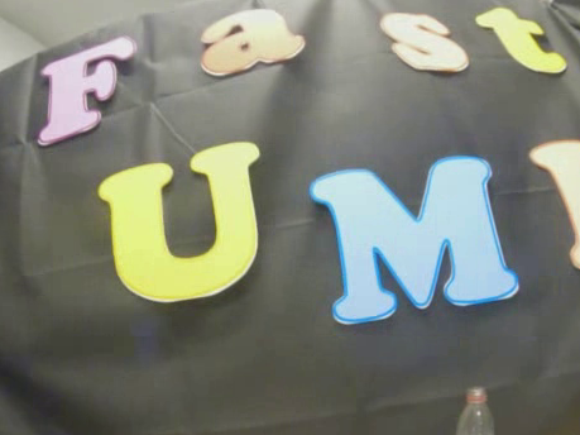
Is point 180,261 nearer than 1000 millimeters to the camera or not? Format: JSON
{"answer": true}
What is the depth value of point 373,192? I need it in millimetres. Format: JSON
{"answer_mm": 816}
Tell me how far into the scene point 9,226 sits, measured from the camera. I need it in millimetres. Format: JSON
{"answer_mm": 857}
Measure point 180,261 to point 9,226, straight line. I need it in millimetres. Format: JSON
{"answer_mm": 500}
